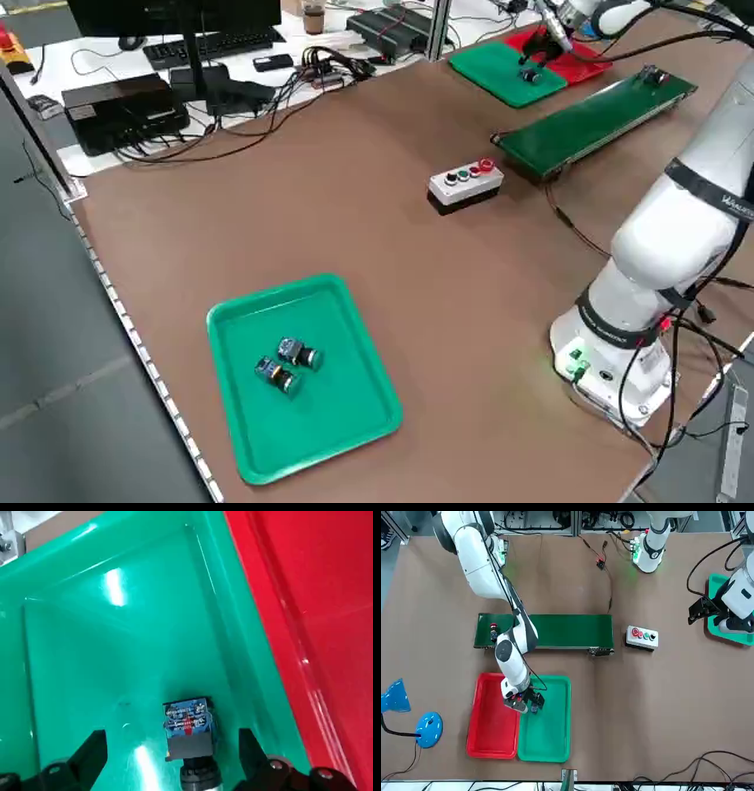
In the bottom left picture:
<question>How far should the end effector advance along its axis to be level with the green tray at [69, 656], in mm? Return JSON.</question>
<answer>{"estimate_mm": 79}</answer>
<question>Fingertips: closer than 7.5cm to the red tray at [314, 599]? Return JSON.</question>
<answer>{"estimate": false}</answer>
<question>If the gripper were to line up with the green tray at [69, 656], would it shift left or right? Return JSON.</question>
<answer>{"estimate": "left"}</answer>
